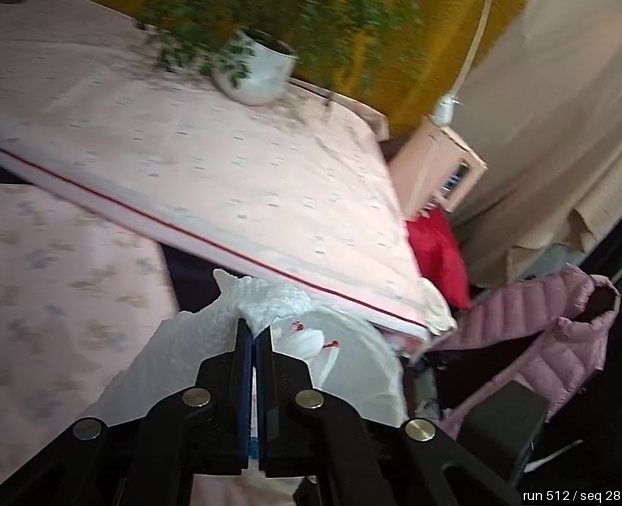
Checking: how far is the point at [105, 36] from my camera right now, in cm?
roughly 59.8 centimetres
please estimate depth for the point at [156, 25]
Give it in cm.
roughly 52.3 centimetres
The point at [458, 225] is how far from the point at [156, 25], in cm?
roughly 116.2 centimetres
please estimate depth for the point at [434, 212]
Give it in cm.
roughly 100.6 centimetres
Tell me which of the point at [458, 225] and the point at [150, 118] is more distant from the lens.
the point at [458, 225]
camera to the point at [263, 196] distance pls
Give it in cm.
roughly 50.7 centimetres
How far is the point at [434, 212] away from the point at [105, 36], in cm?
roughly 99.5 centimetres
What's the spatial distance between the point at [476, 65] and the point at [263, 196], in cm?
roughly 68.5 centimetres
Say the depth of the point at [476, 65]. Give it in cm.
roughly 75.0 centimetres
